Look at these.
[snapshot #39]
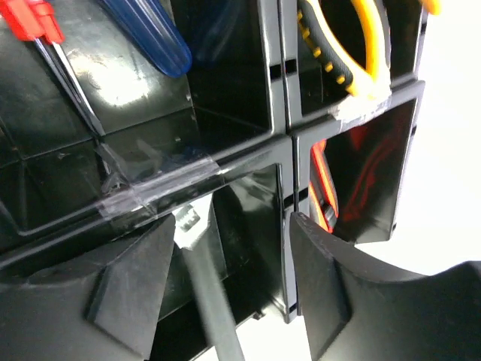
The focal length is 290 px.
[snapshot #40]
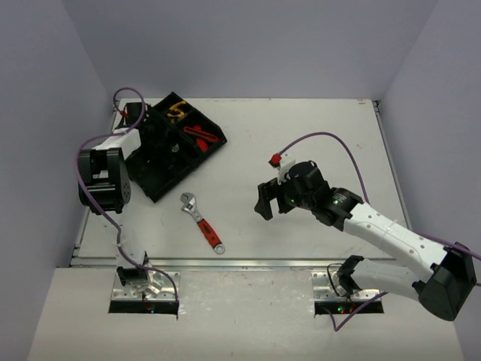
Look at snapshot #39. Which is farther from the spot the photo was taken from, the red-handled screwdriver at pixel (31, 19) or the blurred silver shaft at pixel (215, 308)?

the blurred silver shaft

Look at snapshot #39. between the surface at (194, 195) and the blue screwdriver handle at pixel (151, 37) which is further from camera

the blue screwdriver handle at pixel (151, 37)

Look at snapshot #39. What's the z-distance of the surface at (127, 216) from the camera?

102 mm

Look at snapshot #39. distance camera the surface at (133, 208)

102 mm

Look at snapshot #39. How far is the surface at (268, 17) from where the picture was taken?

112 mm

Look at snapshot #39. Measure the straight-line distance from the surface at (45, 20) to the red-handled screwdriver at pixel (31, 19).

6 mm

